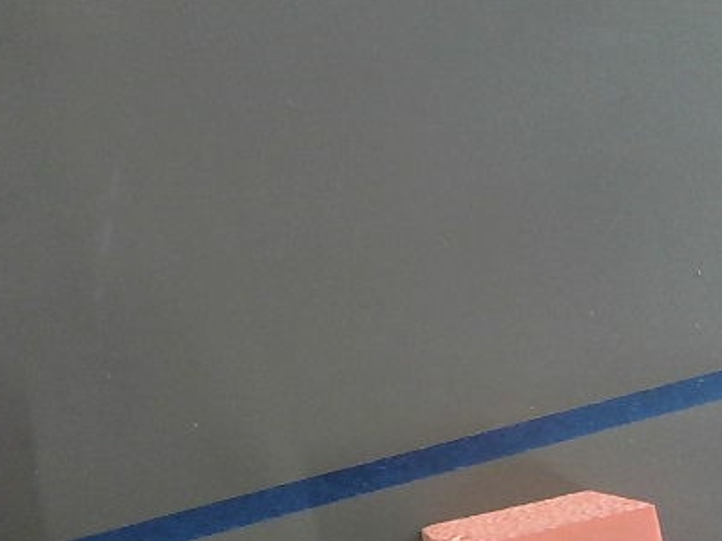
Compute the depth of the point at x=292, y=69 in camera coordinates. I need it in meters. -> 0.305 meters
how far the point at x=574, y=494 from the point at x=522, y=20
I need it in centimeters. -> 17.1 centimeters
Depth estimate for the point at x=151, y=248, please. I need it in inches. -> 11.4 inches
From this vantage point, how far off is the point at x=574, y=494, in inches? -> 10.7 inches
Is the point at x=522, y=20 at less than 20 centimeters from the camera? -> No
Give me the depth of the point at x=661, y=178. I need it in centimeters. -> 30.1 centimeters
